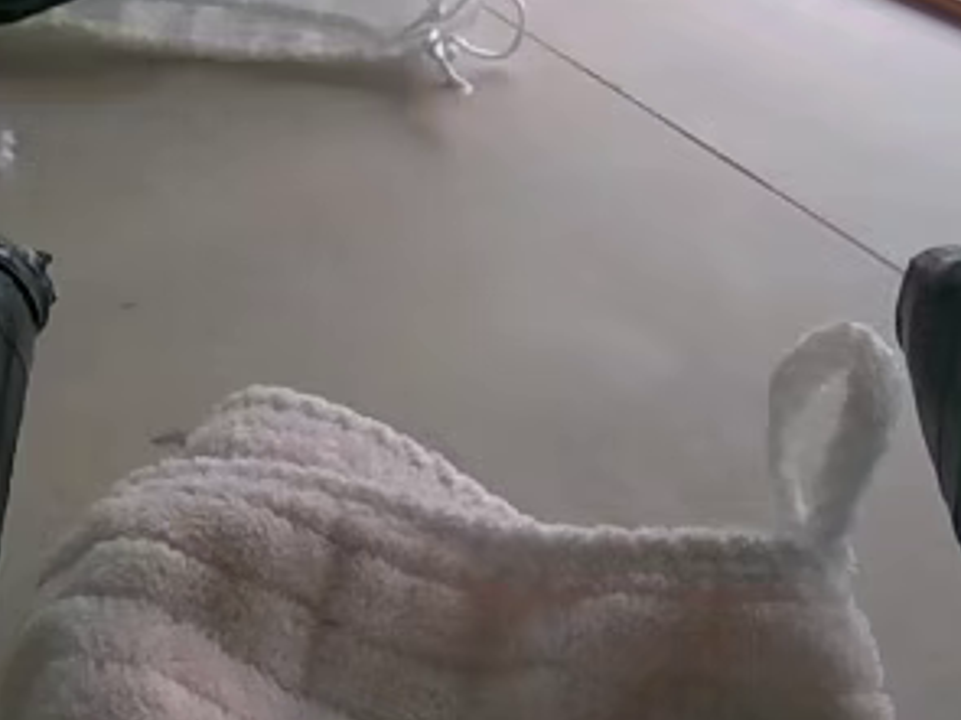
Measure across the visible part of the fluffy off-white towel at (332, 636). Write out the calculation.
Physical span ≈ 13.3 cm
Edge pixels: (24, 636), (868, 636)
Apparent span = 868 - 24 = 844 px
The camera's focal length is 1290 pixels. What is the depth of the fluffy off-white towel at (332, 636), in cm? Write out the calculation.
Depth = focal length × physical span / apparent span = 1290 × 13.3 / 844 = 20.3 cm
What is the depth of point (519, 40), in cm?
45.6
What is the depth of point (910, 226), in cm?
36.5
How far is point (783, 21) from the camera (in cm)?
47.2
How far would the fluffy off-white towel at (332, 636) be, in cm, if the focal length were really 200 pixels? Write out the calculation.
Depth = focal length × physical span / apparent span = 200 × 13.3 / 844 = 3.2 cm
